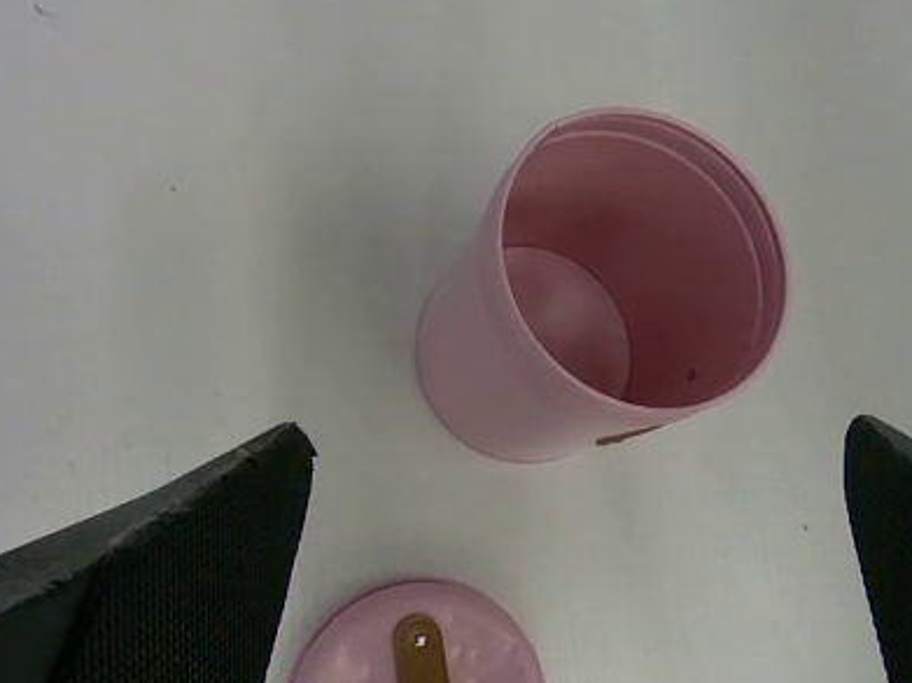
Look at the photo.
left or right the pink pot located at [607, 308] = Right
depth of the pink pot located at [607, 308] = 0.45 meters
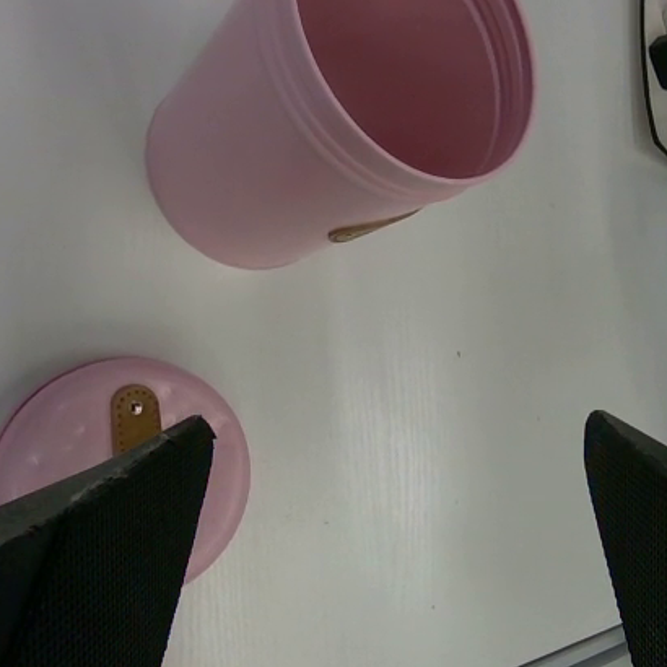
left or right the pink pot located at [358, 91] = Left
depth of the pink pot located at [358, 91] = 0.32 meters
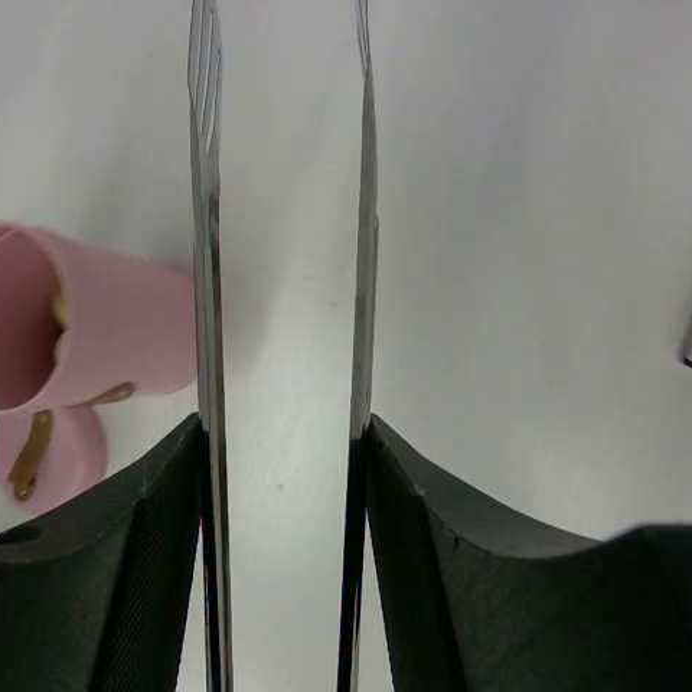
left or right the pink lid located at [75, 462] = Left
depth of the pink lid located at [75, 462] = 0.45 meters
